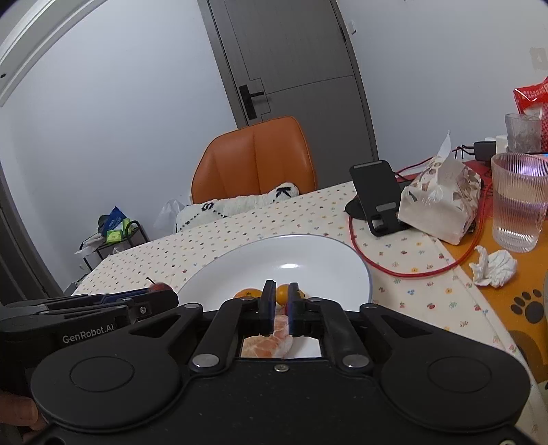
### Would you say the black phone stand at 377,199 or the crumpled tissue at 493,267 is farther from the camera?
black phone stand

### Tell me whether the tissue box at 442,202 is closer to the camera than the point at 145,187.
yes

### As seen in the photo, which lies farther from the camera: the point at 182,409 or the point at 243,168?
point at 243,168

### I need the actual distance from the black phone stand at 377,199 to the crumpled tissue at 493,267, not the on-screen one. I need it in cm. No need to be exact. Just the number.
19

